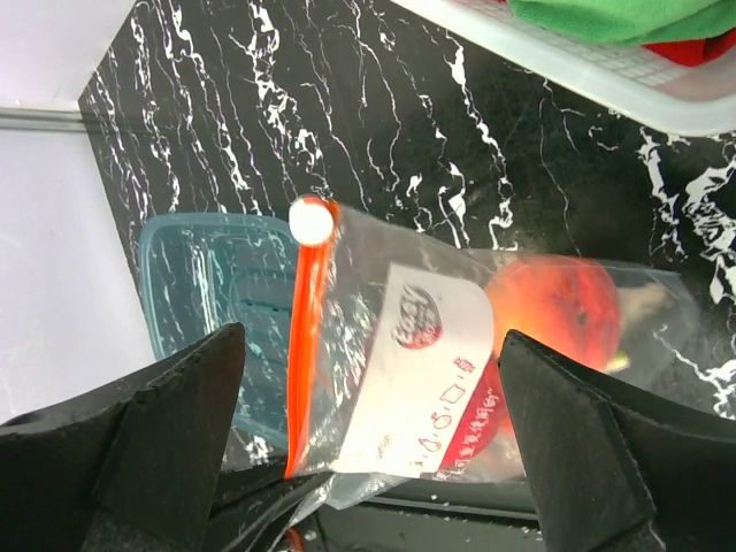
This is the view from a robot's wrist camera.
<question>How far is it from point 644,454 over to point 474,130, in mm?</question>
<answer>around 333 mm</answer>
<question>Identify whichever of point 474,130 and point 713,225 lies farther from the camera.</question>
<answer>point 474,130</answer>
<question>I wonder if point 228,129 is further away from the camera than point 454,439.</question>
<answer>yes</answer>
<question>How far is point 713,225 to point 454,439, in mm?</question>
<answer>around 217 mm</answer>
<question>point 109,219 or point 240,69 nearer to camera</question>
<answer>point 240,69</answer>
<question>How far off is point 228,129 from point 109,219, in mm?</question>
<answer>around 428 mm</answer>
